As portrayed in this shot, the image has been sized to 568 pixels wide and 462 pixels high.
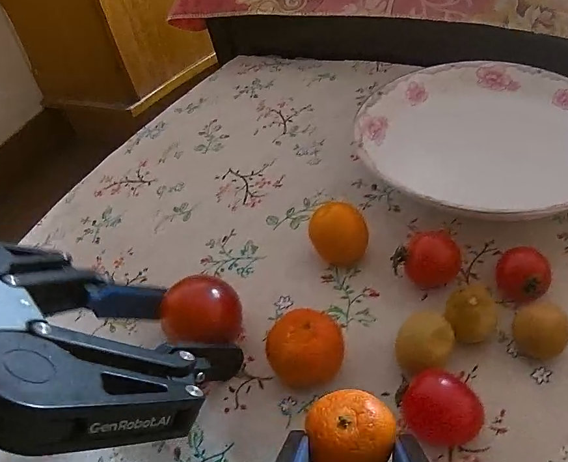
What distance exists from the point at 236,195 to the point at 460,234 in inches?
6.19

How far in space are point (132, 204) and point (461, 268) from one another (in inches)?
9.85

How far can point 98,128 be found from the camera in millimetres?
1021

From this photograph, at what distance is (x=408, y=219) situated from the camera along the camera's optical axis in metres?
0.284

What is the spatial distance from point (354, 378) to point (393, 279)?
0.063 meters

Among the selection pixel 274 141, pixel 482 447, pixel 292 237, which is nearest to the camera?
pixel 482 447

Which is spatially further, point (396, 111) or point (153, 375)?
point (396, 111)

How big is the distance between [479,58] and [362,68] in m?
0.113

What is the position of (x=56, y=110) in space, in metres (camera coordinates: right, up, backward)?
(-0.600, 0.339, -1.158)

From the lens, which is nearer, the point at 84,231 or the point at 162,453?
the point at 162,453

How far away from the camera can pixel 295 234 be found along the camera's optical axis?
29.8cm

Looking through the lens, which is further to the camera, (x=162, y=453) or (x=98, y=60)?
(x=98, y=60)

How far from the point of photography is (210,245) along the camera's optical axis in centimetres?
31.2

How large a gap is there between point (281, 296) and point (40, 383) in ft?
0.510

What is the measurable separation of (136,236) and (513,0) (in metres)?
0.342

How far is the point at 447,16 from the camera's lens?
37.3 centimetres

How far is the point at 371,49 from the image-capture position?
443 millimetres

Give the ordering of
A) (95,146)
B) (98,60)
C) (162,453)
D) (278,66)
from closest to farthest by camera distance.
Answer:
(162,453) → (278,66) → (98,60) → (95,146)

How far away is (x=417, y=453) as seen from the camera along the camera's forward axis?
108 mm

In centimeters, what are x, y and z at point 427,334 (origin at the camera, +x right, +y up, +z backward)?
(6.1, -4.3, -19.7)

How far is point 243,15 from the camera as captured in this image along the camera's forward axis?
0.508m

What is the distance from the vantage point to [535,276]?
0.205m

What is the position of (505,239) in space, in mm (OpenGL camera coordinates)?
(123, -1, -253)
